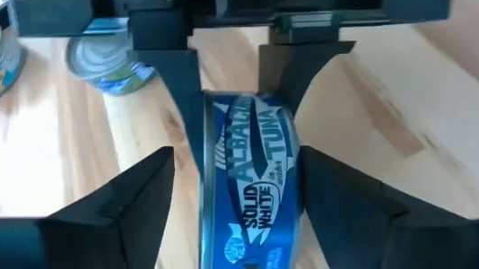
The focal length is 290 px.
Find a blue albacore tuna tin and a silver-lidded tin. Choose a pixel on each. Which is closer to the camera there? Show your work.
Blue albacore tuna tin: at (250, 205), depth ≈ 9.6 cm
Silver-lidded tin: at (99, 63), depth ≈ 23.1 cm
Comparison: 9.6 < 23.1
Closer to the camera: blue albacore tuna tin
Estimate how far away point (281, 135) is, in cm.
10.4
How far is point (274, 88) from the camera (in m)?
0.14
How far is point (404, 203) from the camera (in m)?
0.06
